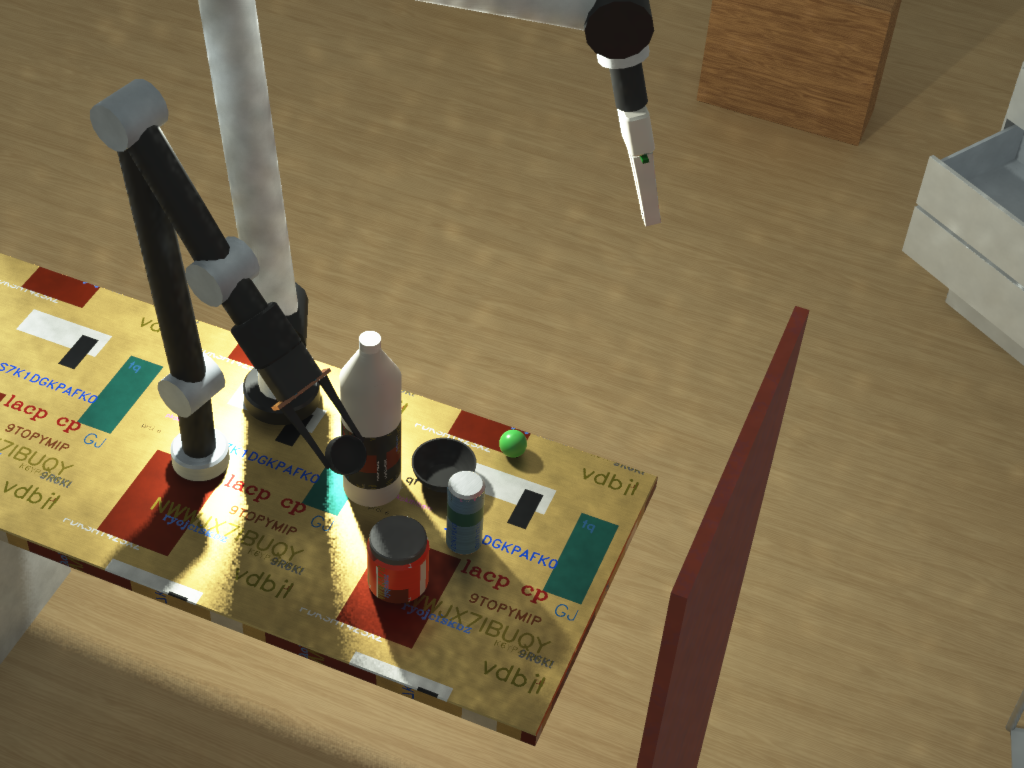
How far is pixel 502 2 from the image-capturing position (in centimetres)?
215.3

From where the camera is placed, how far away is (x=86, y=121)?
14.957 feet

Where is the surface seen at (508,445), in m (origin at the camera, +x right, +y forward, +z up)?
(-0.005, 2.569, -0.094)

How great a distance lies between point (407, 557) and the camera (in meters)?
2.327

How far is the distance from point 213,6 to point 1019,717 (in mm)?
2167

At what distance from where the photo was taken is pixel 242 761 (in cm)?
323.5

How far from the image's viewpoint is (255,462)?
2.565 m

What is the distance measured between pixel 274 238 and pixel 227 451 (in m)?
0.358

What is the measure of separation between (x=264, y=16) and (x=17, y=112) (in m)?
0.794

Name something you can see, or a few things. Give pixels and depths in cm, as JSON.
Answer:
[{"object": "bowl", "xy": [441, 462], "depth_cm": 257.6}, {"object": "jar", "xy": [398, 559], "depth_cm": 232.4}]

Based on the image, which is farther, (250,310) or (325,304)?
(325,304)

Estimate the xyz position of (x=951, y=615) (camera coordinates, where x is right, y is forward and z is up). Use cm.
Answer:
(92.8, 356.0, -48.9)

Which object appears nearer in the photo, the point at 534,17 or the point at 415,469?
the point at 534,17

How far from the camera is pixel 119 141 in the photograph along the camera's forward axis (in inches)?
83.02

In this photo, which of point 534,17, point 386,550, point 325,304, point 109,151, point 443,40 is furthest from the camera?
point 443,40

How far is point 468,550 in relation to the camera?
8.047ft

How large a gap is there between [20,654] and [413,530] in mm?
1366

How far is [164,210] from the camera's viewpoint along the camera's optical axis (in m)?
2.171
